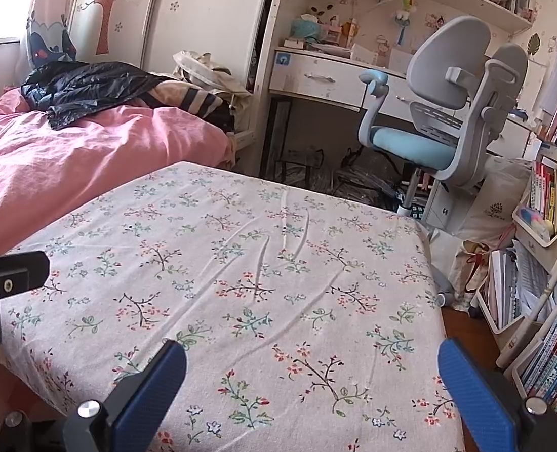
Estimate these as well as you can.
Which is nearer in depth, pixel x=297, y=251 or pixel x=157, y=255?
pixel x=157, y=255
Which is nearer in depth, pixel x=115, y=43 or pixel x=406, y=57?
pixel x=115, y=43
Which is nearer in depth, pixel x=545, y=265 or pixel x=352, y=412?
pixel x=352, y=412
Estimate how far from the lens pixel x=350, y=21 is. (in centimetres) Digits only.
146.7
